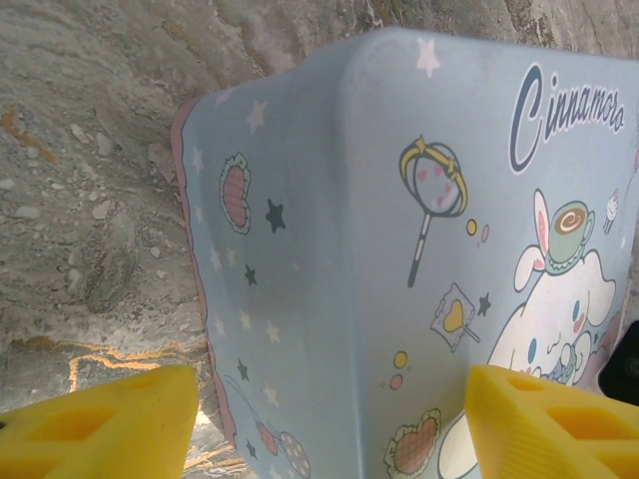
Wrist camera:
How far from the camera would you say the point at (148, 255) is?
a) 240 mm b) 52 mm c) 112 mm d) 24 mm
c)
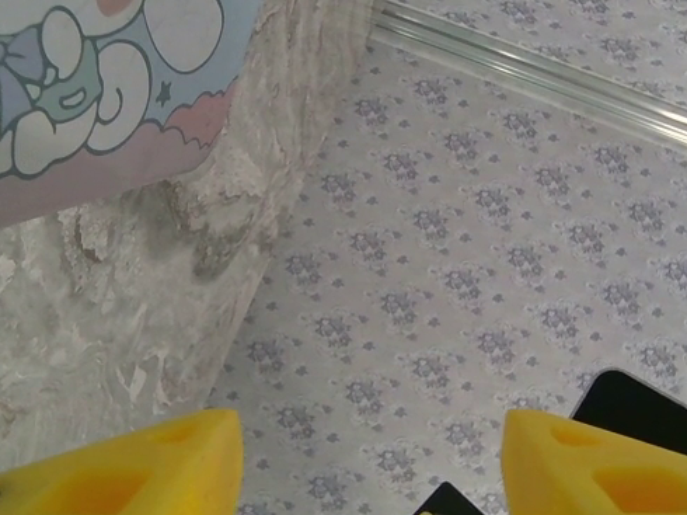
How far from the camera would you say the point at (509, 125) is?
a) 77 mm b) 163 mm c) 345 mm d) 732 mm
d)
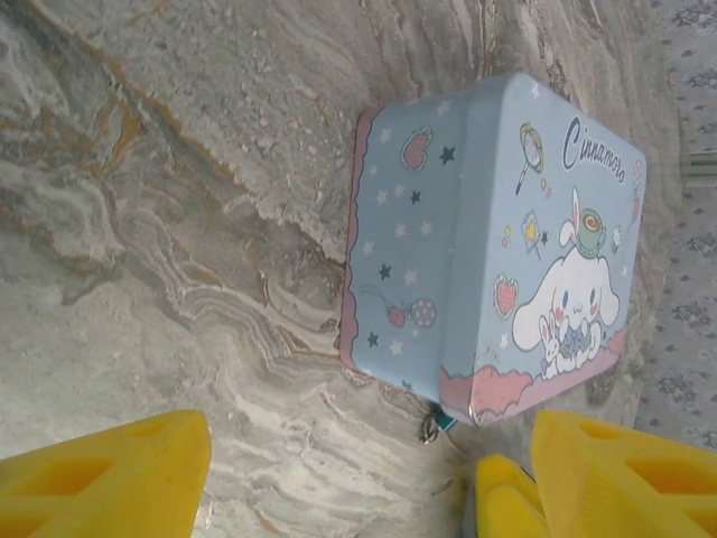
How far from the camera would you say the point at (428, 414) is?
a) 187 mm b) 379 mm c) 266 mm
c)
